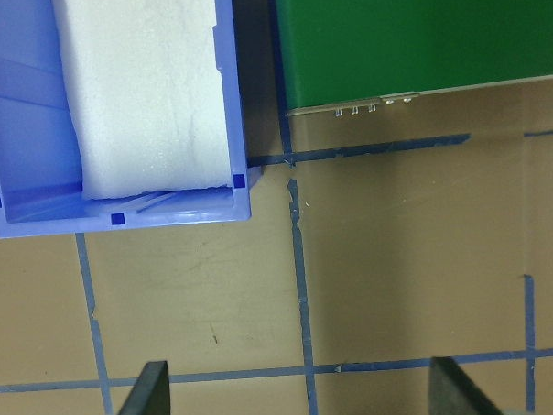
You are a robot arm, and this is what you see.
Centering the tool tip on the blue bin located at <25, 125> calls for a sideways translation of 8.4 inches left.
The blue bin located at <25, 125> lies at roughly 14.1 inches from the camera.
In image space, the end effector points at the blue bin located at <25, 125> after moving up.
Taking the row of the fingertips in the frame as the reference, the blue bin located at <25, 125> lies above it.
